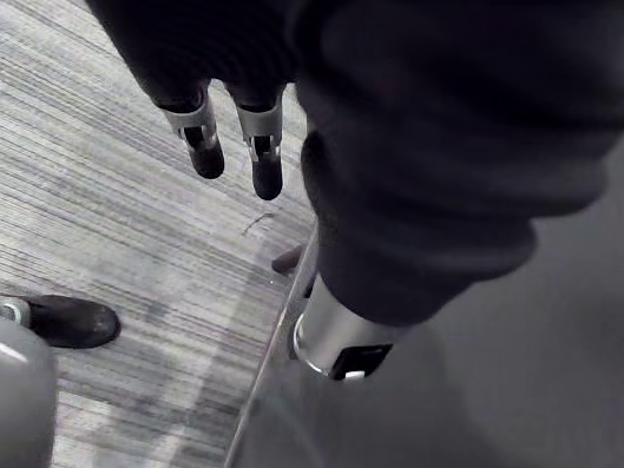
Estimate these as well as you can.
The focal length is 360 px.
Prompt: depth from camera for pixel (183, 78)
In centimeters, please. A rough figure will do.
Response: 11 cm, roughly.

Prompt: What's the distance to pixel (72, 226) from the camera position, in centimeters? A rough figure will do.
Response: That's 52 cm.

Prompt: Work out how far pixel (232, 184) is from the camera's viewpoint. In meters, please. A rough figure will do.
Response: Pixel (232, 184) sits about 0.63 m away.

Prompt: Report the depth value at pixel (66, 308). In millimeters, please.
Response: About 491 mm.

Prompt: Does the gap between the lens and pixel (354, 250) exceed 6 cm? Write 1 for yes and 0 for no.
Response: 1

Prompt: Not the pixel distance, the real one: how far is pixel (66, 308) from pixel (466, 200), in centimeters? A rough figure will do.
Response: I'd say 58 cm.

